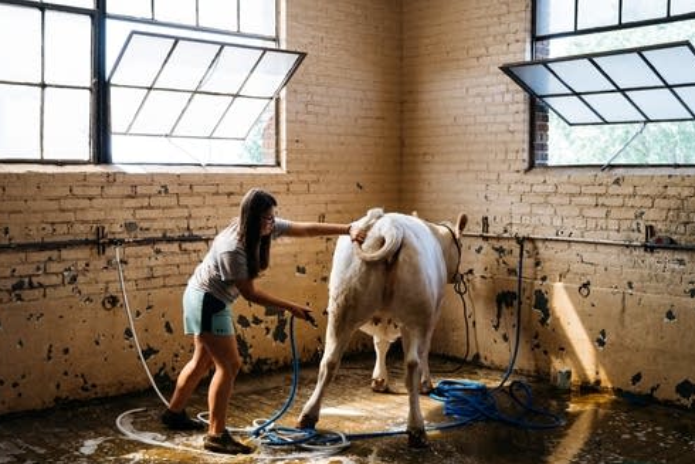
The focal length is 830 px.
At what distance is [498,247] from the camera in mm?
7863

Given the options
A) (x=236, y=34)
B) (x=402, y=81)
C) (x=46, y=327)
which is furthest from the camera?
(x=402, y=81)

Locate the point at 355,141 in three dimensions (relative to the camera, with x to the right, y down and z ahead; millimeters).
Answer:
(80, -929, 8475)

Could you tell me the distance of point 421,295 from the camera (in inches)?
223

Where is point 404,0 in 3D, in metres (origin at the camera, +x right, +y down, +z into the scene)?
(0.61, -2.44, 8.78)

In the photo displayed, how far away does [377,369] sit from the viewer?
6.99 m

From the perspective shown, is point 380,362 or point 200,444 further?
point 380,362

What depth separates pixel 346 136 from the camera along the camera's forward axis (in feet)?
27.5

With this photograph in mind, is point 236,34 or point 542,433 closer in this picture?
point 542,433

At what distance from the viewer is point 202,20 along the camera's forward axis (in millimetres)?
7244

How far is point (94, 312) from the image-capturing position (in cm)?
650

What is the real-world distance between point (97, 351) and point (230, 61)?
266cm

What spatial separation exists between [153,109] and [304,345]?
2.65 m

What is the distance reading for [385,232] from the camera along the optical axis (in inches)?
222

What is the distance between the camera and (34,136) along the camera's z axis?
20.7 ft

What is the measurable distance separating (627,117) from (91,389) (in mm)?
4943

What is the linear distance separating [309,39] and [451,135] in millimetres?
1701

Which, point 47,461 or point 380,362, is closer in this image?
point 47,461

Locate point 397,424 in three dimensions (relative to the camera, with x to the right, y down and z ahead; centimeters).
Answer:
(37, 141, 601)

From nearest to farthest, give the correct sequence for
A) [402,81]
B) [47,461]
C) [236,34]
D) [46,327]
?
[47,461] < [46,327] < [236,34] < [402,81]

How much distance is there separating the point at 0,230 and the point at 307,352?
3151mm

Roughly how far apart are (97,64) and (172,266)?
5.70 feet

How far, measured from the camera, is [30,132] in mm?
6287
